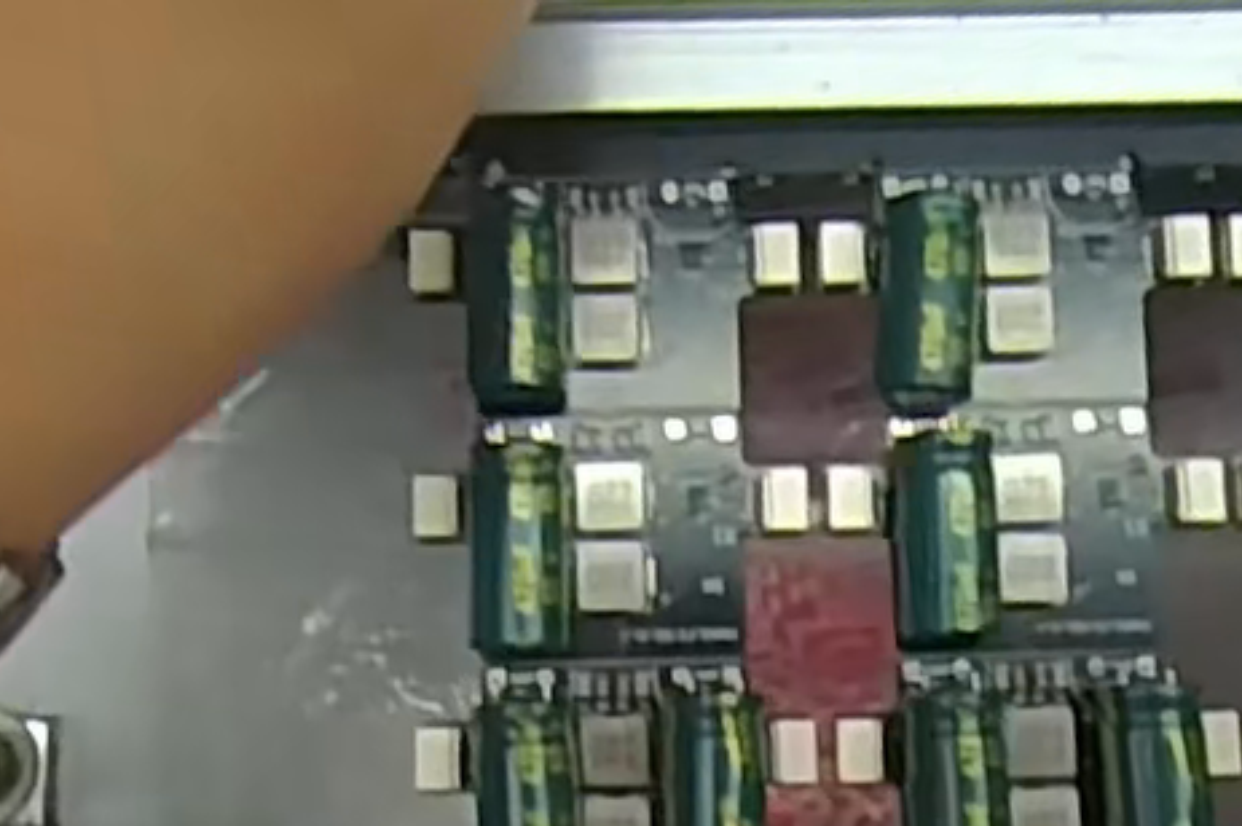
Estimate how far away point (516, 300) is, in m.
0.173
